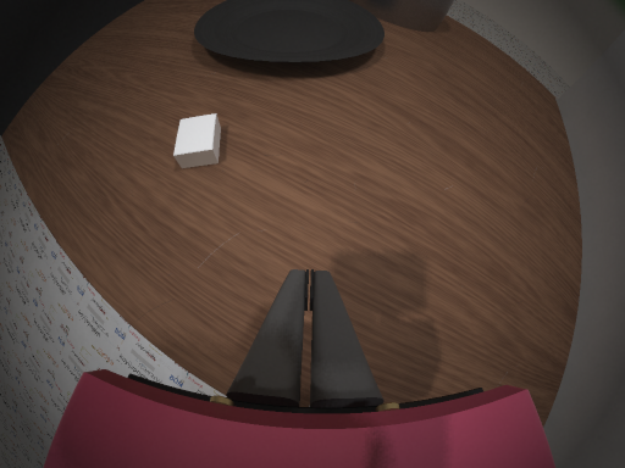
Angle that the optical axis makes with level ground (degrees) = 73
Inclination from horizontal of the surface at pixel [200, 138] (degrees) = 0
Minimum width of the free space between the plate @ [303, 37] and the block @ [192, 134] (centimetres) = 7.0
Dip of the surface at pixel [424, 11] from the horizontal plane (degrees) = 87
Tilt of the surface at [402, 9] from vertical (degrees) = 4
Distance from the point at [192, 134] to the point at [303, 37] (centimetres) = 19.3
